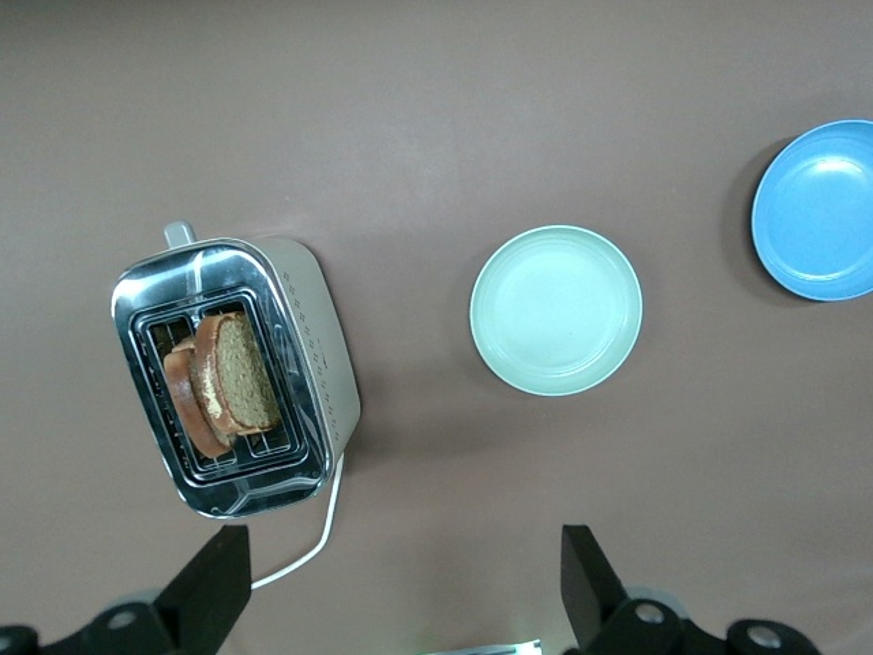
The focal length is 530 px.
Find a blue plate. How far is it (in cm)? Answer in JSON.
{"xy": [813, 201], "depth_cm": 60.0}
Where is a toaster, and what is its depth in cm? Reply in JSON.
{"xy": [268, 279], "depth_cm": 44.8}
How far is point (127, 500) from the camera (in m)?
0.68
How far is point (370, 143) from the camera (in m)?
0.60
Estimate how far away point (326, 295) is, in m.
0.61
